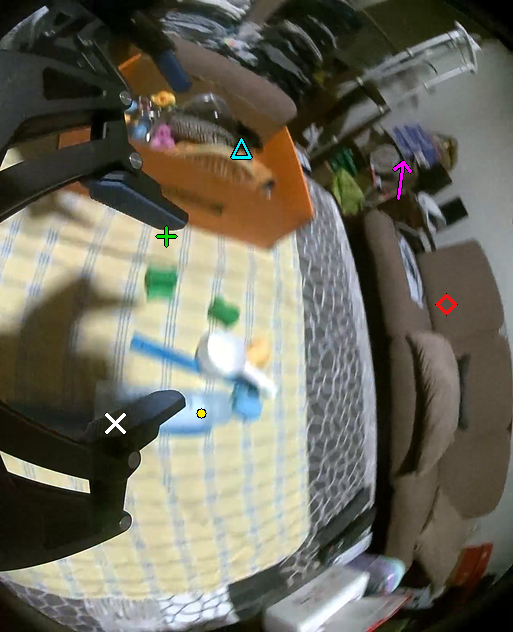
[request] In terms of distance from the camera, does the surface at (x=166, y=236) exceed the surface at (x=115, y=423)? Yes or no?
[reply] Yes.
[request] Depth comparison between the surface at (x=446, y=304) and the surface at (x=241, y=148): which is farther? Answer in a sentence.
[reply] That's the surface at (x=446, y=304).
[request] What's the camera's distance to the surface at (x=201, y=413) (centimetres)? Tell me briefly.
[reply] Roughly 18.4 centimeters from the viewpoint.
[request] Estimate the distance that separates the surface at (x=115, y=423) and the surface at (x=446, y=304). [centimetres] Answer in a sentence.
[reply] It's about 150.2 centimeters.
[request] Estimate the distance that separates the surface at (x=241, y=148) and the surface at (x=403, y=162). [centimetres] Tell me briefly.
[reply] Estimated: 151.2 centimeters.
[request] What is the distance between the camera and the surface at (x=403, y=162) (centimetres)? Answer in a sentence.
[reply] The camera is 112.3 centimeters from the surface at (x=403, y=162).
